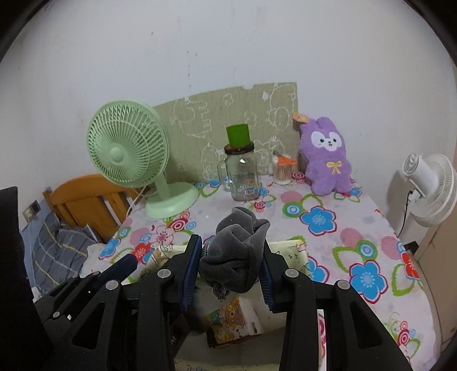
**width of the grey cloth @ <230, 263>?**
0.030 m

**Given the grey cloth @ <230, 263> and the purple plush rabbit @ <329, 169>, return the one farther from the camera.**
the purple plush rabbit

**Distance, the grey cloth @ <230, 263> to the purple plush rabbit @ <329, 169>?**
0.396 m

